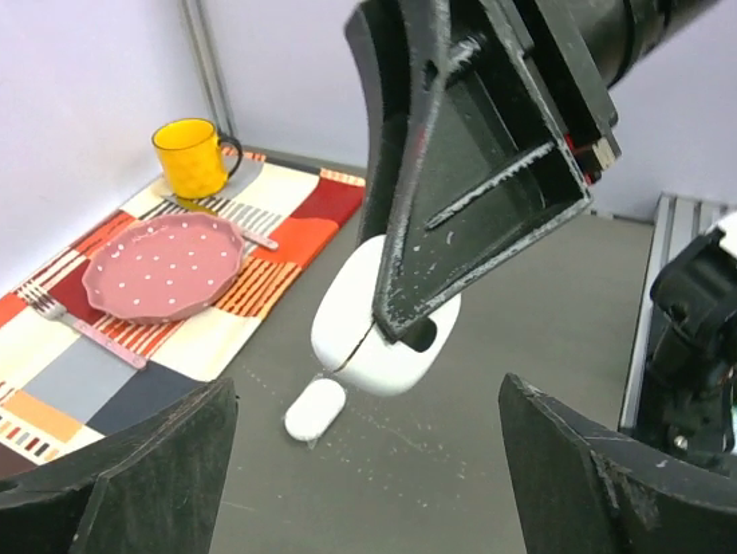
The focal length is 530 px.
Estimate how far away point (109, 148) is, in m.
0.762
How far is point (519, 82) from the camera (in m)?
0.160
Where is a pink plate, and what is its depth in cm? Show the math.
Location: (165, 268)
Endpoints: (87, 293), (242, 245)
Size in the image = sqrt((242 - 87)**2 + (293 - 245)**2) = 162 px
Physical size ~ 19.2 cm
Distance = focal length * physical size / size in the image = 530 * 19.2 / 162 = 62.8 cm
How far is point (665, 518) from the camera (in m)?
0.066
